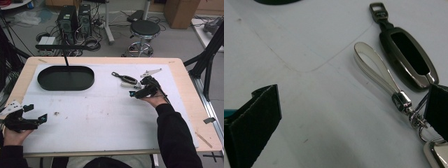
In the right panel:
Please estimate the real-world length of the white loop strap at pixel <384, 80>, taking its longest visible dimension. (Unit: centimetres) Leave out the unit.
7.2
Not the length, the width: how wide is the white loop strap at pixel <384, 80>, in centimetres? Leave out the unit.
2.0
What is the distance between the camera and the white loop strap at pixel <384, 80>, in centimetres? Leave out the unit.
15.4
